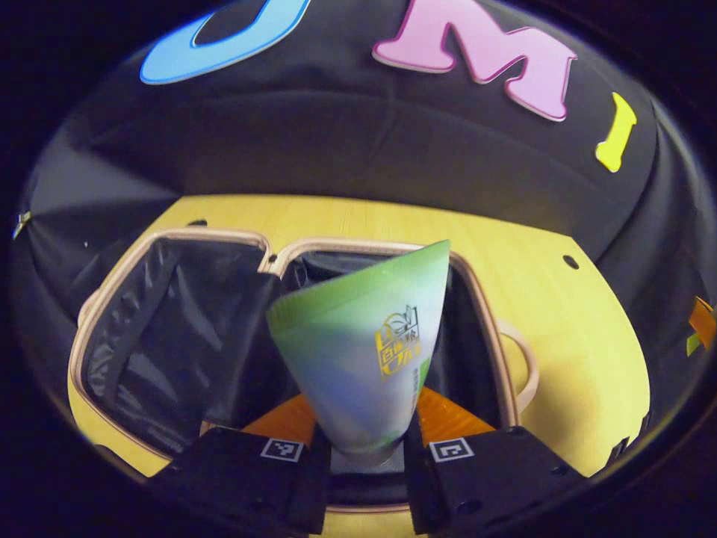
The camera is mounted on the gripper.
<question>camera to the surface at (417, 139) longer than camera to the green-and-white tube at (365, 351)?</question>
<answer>Yes</answer>
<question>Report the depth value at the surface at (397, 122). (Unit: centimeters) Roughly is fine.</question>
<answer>Estimated at 30 cm.</answer>
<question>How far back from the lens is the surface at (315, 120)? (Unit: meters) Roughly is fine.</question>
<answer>0.29 m.</answer>
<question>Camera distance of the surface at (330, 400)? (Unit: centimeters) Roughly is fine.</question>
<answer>It's 6 cm away.</answer>
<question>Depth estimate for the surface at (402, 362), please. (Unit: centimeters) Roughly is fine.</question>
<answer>I'd say 7 cm.</answer>
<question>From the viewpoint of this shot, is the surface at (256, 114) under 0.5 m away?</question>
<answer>Yes</answer>
